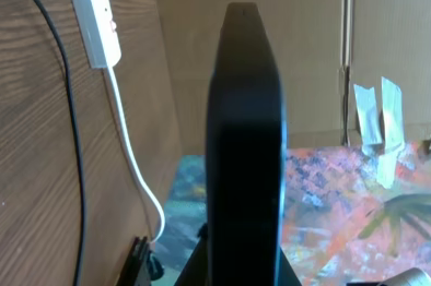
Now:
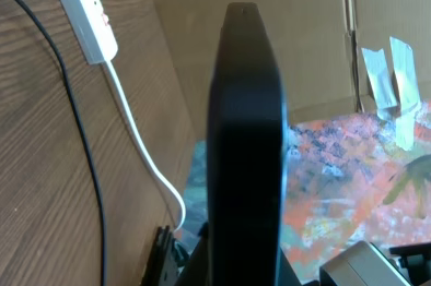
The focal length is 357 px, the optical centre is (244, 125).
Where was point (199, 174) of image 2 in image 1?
[181, 187]
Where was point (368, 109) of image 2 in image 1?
[353, 144]
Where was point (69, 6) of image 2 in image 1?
[80, 9]
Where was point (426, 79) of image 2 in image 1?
[411, 121]
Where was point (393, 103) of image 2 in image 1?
[378, 140]
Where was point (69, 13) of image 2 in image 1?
[79, 16]
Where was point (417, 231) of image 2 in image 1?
[388, 269]
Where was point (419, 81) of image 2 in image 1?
[405, 122]
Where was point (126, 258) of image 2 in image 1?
[101, 265]
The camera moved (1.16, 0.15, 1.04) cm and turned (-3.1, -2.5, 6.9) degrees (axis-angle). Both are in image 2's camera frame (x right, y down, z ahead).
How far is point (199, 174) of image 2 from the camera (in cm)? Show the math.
Match in image 1: (181, 187)
Lens distortion: small
Without the rotation = (181, 187) rotated by (3.1, 2.5, -6.9) degrees = (204, 173)
Shift in x = 204 - 199 = 5 px, too small to triangulate
Depth: about 104.4 cm
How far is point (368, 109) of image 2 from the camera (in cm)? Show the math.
Match in image 1: (353, 144)
Lens distortion: small
Without the rotation = (353, 144) rotated by (3.1, 2.5, -6.9) degrees = (371, 110)
Shift in x = 371 - 368 = 3 px, too small to triangulate
Depth: about 95.8 cm
